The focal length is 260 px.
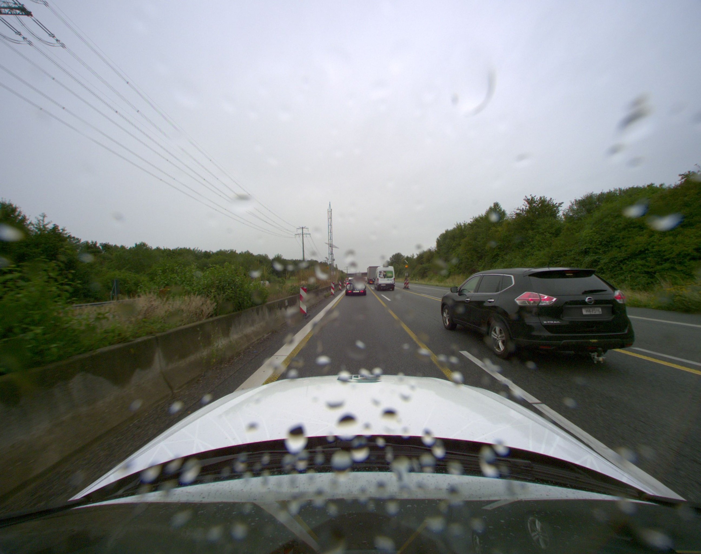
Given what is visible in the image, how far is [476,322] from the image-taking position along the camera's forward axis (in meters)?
5.77

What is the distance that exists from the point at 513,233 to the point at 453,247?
24.5m

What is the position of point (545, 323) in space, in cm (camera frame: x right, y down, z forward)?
(277, 70, 383)

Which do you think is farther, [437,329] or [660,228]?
[660,228]

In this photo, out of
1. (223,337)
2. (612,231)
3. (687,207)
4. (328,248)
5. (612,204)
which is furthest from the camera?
(328,248)

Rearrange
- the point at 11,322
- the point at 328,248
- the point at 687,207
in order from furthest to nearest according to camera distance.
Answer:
the point at 328,248 → the point at 687,207 → the point at 11,322

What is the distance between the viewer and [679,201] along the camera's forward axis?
15.0 meters

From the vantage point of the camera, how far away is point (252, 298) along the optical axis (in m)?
6.72

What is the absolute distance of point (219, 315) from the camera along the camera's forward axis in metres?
5.61

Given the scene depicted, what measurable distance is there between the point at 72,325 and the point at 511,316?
5.83 metres

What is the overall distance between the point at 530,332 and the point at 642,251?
61.7 feet

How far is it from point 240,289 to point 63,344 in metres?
3.65

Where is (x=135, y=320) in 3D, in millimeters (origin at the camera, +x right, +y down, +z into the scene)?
(-2997, 599, 3574)

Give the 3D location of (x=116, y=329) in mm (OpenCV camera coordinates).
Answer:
(-2638, 585, 2896)

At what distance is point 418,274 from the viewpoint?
68742 mm

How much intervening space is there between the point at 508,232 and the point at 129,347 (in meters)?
37.9

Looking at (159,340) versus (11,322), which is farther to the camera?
(159,340)

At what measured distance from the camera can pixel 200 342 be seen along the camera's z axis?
4371 mm

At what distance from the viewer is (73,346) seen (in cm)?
254

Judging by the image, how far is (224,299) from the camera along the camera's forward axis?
18.9ft

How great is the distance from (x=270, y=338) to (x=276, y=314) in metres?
1.53

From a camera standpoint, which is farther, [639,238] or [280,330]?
[639,238]

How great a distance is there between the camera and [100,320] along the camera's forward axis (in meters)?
3.15
